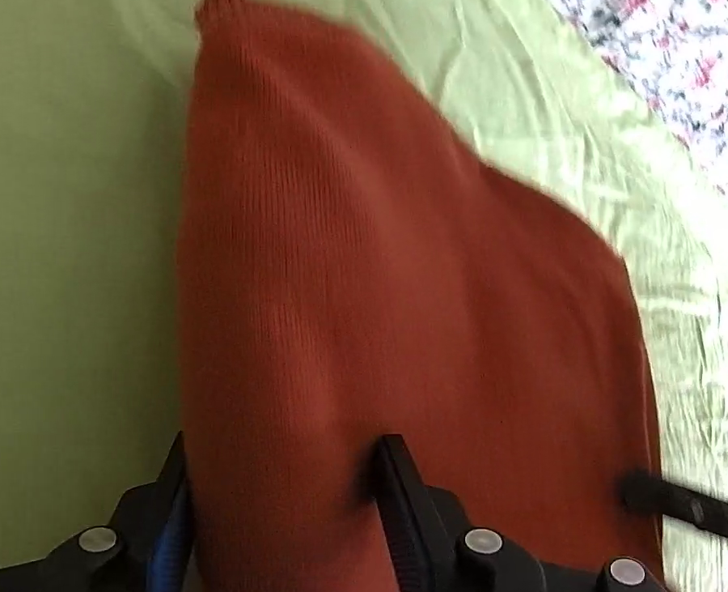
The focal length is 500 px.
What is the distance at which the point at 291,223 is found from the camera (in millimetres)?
125

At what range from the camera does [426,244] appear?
176mm

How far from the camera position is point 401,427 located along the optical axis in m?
0.138

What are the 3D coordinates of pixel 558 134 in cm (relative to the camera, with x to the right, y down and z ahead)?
(15.2, -12.3, 35.1)

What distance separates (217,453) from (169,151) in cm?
11.5

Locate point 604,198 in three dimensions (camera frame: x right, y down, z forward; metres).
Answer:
(0.205, -0.083, 0.384)

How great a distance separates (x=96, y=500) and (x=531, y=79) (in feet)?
1.228

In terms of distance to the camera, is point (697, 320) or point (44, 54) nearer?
point (44, 54)

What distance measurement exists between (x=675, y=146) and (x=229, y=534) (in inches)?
22.02

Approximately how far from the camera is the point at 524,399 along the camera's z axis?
0.630 feet

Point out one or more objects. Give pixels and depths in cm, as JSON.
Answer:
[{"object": "rust-red knitted sweater", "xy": [380, 275], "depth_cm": 14.4}]

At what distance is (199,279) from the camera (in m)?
0.115

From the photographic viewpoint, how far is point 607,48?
414mm

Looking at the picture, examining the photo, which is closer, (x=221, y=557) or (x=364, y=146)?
(x=221, y=557)

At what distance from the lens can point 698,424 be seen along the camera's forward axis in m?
0.384

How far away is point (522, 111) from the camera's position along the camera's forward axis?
1.061 ft

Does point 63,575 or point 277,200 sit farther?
point 277,200

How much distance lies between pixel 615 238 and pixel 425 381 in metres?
0.307
